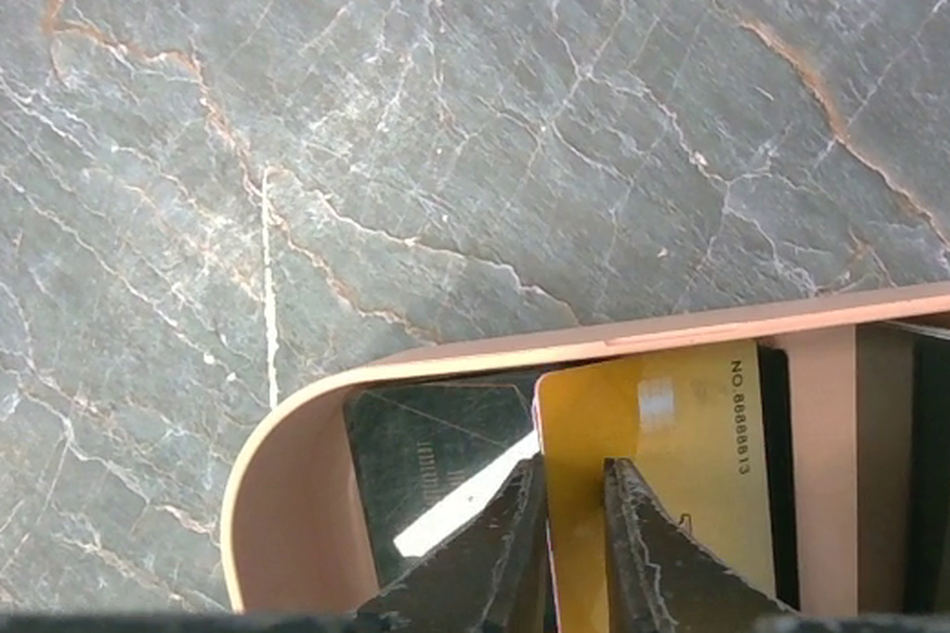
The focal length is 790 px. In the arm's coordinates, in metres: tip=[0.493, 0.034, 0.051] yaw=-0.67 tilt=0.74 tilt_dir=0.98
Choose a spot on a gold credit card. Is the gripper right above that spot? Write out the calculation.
Gold credit card: at (659, 409)
Spot straight below the gripper: (588, 430)
Error right in the image ≈ 0.016 m
Error up in the image ≈ 0.011 m
Image right, in the arm's axes = (cos(yaw), sin(yaw)) = (cos(-0.67), sin(-0.67)) = (0.784, -0.621)
Image up, in the arm's axes = (-sin(yaw), cos(yaw)) = (0.621, 0.784)
Move = error right × image right + error up × image up = 0.016 × (0.784, -0.621) + 0.011 × (0.621, 0.784) = (0.019, -0.001) m
Goal = tip + move = (0.493, 0.034) + (0.019, -0.001) = (0.512, 0.033) m
Distance to move = √(0.019² + (-0.001)²) = 0.019 m
Lined up (within 0.02 m)? 0.019 < 0.02, so yes
